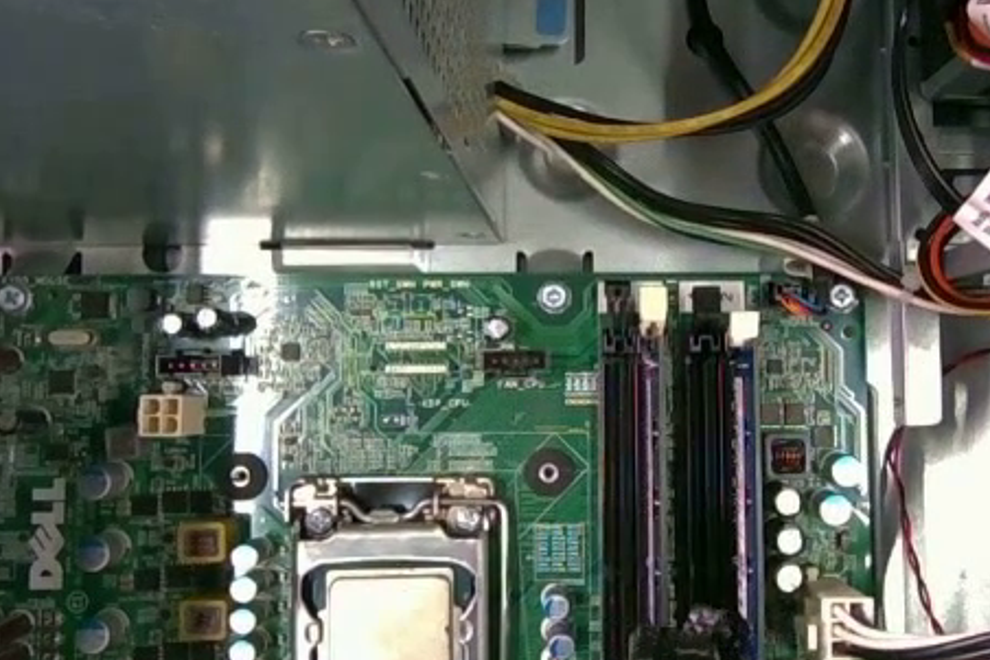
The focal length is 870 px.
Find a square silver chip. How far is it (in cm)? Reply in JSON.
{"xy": [388, 652], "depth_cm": 20.5}
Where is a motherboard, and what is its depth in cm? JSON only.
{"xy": [281, 529], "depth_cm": 21.1}
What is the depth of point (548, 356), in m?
0.217
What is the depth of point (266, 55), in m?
0.095
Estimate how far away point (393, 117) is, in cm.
11.8
